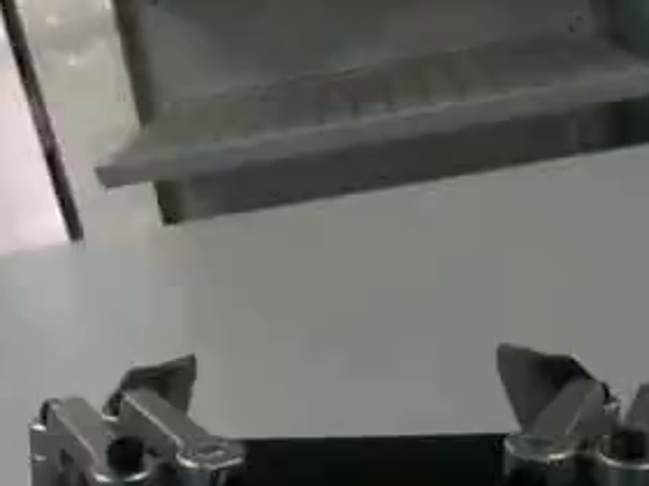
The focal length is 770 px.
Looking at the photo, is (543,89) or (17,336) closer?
(17,336)

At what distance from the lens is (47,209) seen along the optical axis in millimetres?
1922

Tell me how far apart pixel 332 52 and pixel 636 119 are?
23.08 inches

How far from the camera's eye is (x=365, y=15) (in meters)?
1.479

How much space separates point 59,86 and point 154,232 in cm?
124.6

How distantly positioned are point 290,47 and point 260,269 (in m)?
1.050

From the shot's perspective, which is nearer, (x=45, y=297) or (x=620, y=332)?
(x=620, y=332)

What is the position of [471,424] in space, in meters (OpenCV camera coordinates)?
(0.064, 0.078, 0.335)

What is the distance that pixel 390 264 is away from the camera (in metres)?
0.509

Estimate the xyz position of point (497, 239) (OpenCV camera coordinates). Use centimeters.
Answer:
(11.5, -0.3, 51.2)

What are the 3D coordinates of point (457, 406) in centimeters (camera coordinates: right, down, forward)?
(6.0, 7.4, 35.0)

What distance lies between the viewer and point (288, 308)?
1.571 feet

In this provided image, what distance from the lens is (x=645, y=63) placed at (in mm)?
1176

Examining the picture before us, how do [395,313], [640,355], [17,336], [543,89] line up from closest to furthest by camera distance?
[640,355] < [395,313] < [17,336] < [543,89]

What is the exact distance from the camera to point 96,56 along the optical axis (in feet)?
5.692

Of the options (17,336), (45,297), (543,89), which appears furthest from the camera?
(543,89)

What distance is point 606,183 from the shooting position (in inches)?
22.39

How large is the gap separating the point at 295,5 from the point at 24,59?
1.919 feet

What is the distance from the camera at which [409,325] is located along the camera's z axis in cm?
43.0

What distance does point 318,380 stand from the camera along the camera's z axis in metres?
0.393

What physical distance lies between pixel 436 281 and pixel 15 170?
1.662 metres

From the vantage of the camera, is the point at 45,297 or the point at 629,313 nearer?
the point at 629,313

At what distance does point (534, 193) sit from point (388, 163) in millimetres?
971
